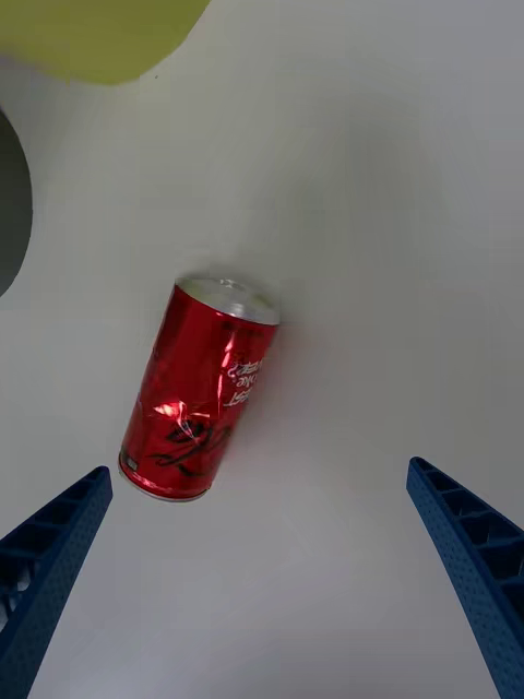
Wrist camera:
<question>How far off is the can at (202, 391) from the surface at (24, 178) in centimetres?</question>
<answer>Going straight from the surface at (24, 178) to the can at (202, 391) covers 21.1 centimetres.</answer>
<question>How far off is the surface at (37, 44) from the surface at (489, 458) in centimetres?</question>
<answer>Going straight from the surface at (489, 458) to the surface at (37, 44) covers 28.2 centimetres.</answer>
<question>How far off is the surface at (141, 338) from the surface at (153, 652) in centimetres?</question>
<answer>Going straight from the surface at (153, 652) to the surface at (141, 338) covers 21.7 centimetres.</answer>
<question>How far off is the surface at (199, 141) from the surface at (167, 649) in centimetres?</question>
<answer>Going straight from the surface at (167, 649) to the surface at (199, 141) covers 31.9 centimetres.</answer>
<question>Check whether the distance from the camera to the can at (202, 391) exceeds 40 centimetres. Reply YES or NO.</question>
<answer>NO</answer>
<question>Which sits closer to the camera, the surface at (37, 44) or the surface at (153, 652), in this frame?</question>
<answer>From the camera's viewpoint, the closer of the surface at (37, 44) and the surface at (153, 652) is the surface at (37, 44).</answer>
<question>Say how much deeper the surface at (24, 178) sits than the surface at (489, 458). (in centimetres)</question>
<answer>Measured from the camera, the surface at (24, 178) sits behind the surface at (489, 458) by 10.0 centimetres.</answer>
